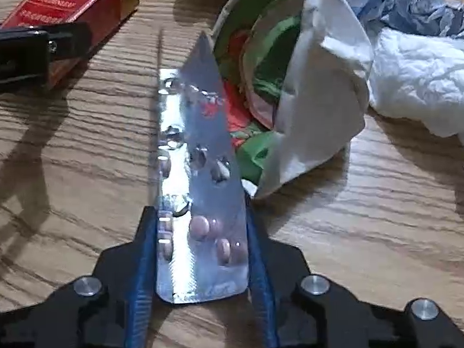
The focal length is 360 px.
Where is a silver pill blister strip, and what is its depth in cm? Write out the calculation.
Position in the image: (200, 180)
Edge pixels: (159, 169), (238, 170)
Size in pixels = sqrt((238 - 159)^2 + (170 - 169)^2) = 79 px
Real size ≈ 3.0 cm
Depth = focal length * real size / size in pixels = 360 * 3.0 / 79 = 13.7 cm
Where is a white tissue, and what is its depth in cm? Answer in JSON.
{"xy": [448, 91], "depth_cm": 12.3}
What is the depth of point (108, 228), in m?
0.138
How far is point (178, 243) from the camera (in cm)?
12.2
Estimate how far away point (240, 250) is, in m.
0.115
